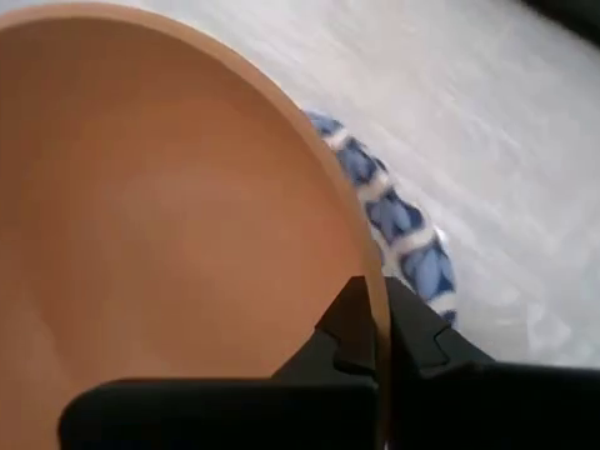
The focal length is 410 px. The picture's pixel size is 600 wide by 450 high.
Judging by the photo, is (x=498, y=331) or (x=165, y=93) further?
(x=498, y=331)

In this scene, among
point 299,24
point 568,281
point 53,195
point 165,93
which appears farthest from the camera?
point 299,24

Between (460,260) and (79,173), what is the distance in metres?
0.173

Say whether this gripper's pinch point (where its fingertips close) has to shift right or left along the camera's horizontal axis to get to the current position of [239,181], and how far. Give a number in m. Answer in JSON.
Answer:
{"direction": "left", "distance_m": 0.036}

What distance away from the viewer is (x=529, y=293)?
7.53 inches

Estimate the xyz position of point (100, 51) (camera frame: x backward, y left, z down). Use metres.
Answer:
(-0.108, 0.052, -0.045)

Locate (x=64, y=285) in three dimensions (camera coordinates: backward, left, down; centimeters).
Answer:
(-14.5, 8.2, 2.1)

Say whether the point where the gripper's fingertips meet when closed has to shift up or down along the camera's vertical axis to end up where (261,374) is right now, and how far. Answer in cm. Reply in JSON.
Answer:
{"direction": "down", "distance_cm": 3.0}

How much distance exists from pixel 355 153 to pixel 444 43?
110 mm

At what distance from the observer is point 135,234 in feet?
0.461

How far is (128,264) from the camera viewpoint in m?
0.143

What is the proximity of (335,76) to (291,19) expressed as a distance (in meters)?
0.052

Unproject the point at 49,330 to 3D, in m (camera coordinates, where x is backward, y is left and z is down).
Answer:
(-0.144, 0.087, 0.037)

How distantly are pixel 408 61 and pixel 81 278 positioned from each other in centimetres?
19.9

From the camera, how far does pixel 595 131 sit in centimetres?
19.6

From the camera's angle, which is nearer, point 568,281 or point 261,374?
point 261,374

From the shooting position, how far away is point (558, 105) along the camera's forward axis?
0.667 feet

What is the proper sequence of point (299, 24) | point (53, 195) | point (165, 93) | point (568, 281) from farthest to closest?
point (299, 24)
point (568, 281)
point (53, 195)
point (165, 93)

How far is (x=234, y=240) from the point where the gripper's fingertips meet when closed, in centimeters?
4.7

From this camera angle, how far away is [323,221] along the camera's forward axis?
11.4 centimetres

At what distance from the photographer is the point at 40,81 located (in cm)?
11.7

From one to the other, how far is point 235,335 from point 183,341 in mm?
20

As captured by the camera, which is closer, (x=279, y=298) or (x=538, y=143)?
(x=279, y=298)

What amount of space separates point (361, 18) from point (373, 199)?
5.53 inches

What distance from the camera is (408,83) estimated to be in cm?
22.7

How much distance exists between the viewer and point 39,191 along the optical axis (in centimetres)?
13.8

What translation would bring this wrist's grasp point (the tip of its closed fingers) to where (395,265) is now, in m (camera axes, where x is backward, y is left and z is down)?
(-0.050, -0.021, -0.003)
